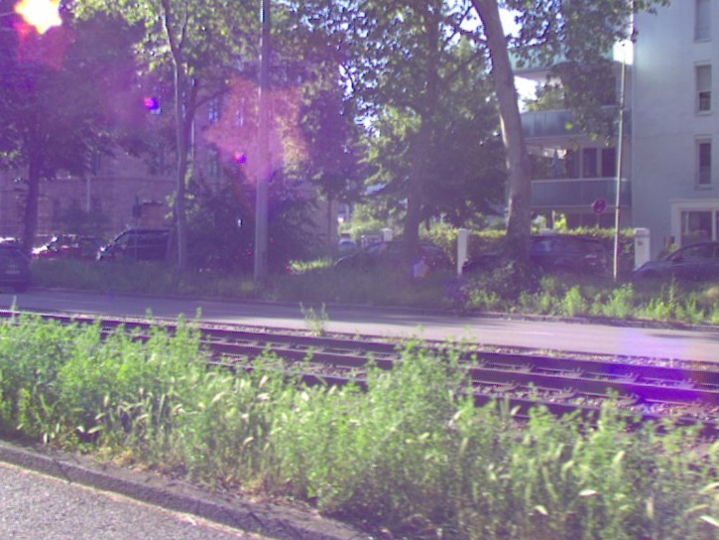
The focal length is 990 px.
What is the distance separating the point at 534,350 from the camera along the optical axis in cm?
1291

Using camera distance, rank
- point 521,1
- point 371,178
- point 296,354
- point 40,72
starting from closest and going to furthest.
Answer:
point 296,354, point 521,1, point 40,72, point 371,178

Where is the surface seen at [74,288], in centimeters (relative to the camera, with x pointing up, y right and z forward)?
(-55, -879, 3033)

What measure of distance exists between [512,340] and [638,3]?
45.8 feet

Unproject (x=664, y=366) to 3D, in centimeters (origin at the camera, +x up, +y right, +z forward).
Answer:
(-107, 351, 1161)

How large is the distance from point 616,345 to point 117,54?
2625 cm

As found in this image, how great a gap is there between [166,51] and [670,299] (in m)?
16.9

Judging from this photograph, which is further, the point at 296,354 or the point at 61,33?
the point at 61,33

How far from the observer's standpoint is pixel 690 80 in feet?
132

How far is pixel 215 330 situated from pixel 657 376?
6.94m

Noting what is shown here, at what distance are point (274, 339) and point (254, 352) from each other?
72.7 inches

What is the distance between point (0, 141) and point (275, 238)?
44.3 ft

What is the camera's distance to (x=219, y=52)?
1351 inches

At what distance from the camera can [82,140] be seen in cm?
4840

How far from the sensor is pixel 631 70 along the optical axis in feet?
136

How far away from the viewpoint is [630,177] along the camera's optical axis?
41767mm

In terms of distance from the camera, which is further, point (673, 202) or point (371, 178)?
point (371, 178)

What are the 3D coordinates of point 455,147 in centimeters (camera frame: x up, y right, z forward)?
(545, 438, 4503)

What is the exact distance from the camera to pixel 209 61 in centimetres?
3155

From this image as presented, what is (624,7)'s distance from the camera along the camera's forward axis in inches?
1001

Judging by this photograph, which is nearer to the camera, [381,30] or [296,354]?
[296,354]

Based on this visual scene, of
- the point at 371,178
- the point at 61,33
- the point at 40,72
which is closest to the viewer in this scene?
the point at 40,72

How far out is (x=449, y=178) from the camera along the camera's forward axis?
4651 cm
